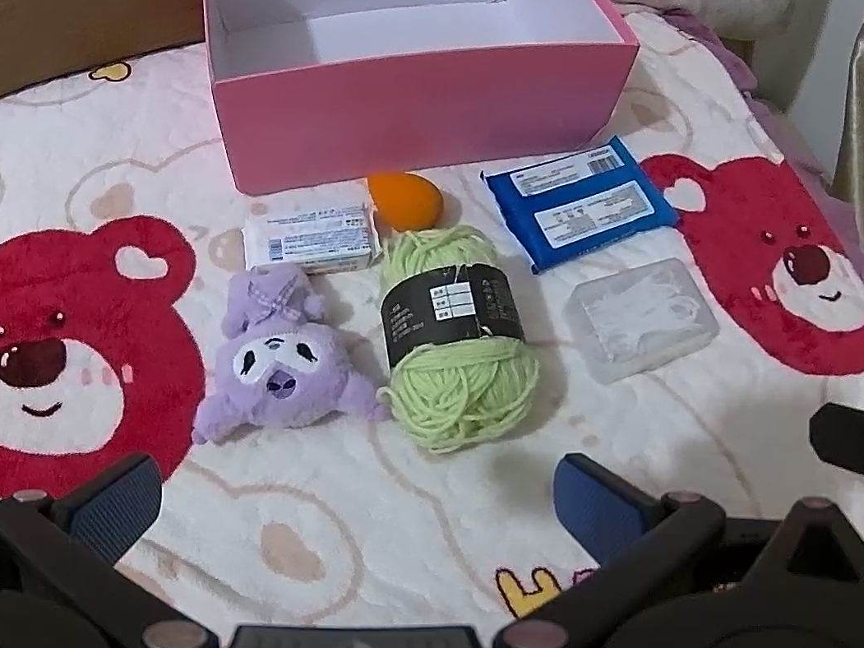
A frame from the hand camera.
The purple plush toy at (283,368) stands 2.8cm high.
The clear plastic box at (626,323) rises 2.0cm from the bed.
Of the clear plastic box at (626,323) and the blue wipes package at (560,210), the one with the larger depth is the blue wipes package.
